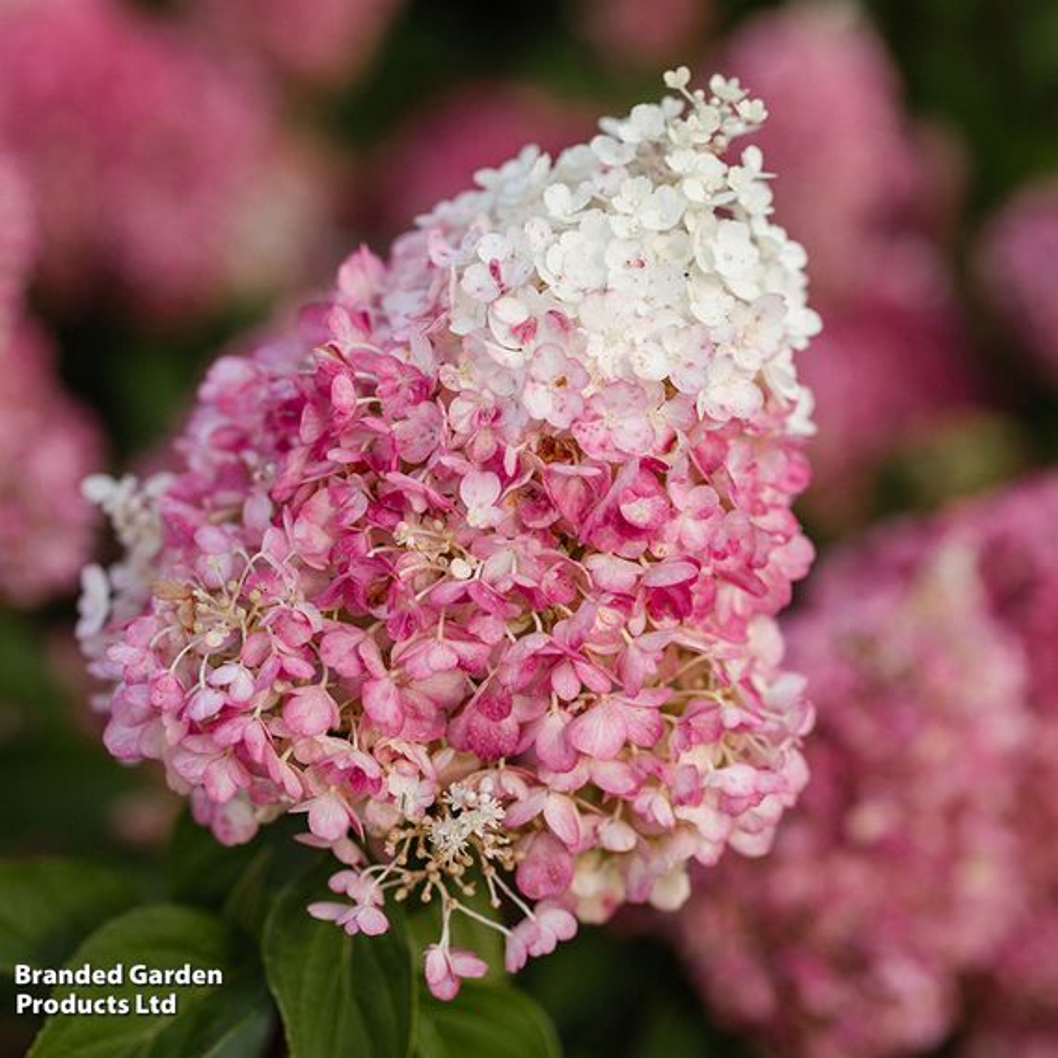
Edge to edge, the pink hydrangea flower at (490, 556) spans 143 mm.
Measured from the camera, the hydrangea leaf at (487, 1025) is 587 mm away.
